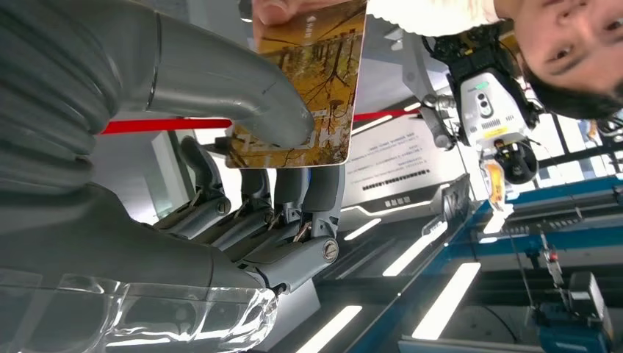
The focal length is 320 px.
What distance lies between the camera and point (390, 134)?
7.231 meters

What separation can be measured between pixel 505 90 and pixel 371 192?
6.226 metres

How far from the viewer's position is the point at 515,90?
1540mm

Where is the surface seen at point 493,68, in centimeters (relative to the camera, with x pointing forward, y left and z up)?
(154.8, -90.5, 55.5)

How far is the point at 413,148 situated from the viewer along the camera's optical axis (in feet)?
22.922

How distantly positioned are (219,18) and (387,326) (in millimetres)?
2528

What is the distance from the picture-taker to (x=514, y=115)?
5.060ft

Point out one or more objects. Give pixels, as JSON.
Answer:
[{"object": "ID card", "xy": [308, 81]}]

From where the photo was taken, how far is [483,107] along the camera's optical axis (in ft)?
5.316

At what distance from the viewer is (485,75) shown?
1.559 metres

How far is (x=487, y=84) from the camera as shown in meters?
1.569

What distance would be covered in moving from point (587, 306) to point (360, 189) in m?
6.404

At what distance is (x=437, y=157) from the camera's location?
6.749 meters

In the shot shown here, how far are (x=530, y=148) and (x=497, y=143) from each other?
0.168 m

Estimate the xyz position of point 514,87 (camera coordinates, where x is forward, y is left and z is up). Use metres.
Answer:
(1.544, -1.007, 0.459)
